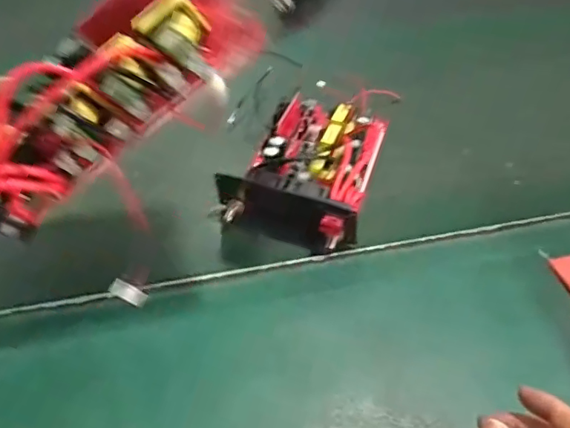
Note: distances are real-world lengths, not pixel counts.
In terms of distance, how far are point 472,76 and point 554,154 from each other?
7.66 inches

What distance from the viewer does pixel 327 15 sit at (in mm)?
967

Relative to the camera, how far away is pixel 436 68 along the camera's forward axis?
914 millimetres

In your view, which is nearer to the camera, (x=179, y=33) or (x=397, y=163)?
(x=179, y=33)

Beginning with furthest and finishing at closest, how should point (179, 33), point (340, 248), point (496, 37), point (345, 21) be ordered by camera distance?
point (345, 21) > point (496, 37) > point (340, 248) > point (179, 33)

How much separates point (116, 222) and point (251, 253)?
7.53 inches

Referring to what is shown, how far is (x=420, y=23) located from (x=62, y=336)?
2.614 ft

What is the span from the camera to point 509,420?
1.115ft

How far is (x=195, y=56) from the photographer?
0.30 metres

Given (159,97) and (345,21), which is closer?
(159,97)

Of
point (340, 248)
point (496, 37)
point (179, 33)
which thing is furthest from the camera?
point (496, 37)

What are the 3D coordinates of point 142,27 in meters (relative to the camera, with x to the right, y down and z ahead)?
(-0.089, -0.117, 0.324)

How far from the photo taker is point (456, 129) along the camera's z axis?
89.6cm

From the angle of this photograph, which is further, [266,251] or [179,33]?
[266,251]

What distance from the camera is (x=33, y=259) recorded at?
544mm

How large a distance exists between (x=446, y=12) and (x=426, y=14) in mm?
34

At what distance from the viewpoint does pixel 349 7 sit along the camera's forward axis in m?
0.96

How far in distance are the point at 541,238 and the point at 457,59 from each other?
493 millimetres

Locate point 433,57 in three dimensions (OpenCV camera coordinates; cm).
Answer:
(26.4, -27.8, 91.9)

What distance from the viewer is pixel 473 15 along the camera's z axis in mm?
886

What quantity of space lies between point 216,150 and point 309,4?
0.50m

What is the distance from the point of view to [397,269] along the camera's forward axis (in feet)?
1.52

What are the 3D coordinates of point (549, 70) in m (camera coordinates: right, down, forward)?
(0.415, -0.224, 0.809)
